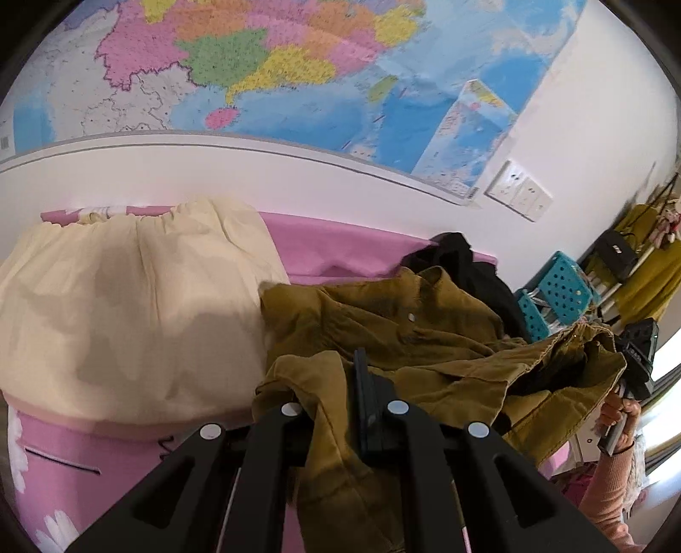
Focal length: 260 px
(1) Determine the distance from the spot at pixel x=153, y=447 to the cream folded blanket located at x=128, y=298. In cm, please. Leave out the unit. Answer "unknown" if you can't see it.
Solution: 12.7
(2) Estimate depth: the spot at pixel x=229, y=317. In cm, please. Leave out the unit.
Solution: 20.1
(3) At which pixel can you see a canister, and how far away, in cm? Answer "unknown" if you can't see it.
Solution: unknown
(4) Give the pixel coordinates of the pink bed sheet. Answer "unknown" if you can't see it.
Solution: x=341, y=251
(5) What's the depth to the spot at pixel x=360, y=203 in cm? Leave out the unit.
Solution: 39.0
